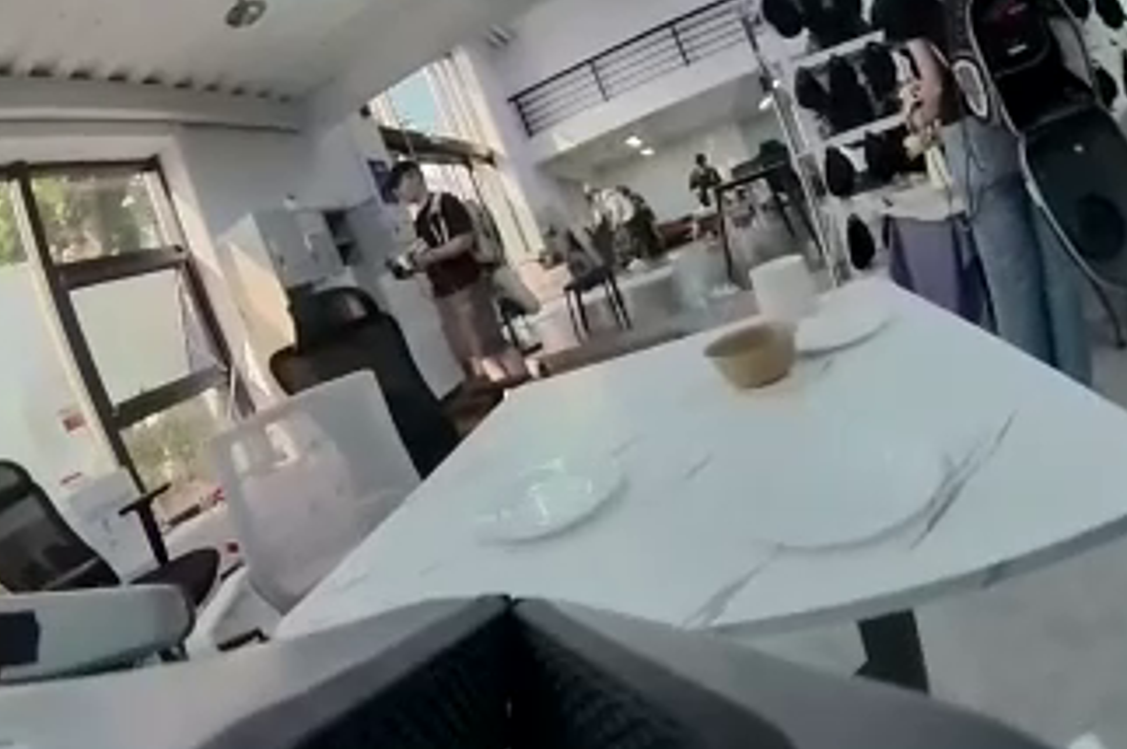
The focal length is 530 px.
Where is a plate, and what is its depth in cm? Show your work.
Location: (554, 495)
Opposite edges: (479, 533), (614, 466)
Size in the image = √((614 - 479)² + (533 - 466)²) = 151 px
Physical size ≈ 15.1 cm
Depth = focal length · physical size / size in the image = 530 · 15.1 / 151 = 53.0 cm
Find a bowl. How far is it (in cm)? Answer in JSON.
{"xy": [750, 355], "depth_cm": 55.7}
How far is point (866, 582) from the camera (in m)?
0.248
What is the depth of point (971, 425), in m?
0.323
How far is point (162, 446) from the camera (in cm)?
269.6
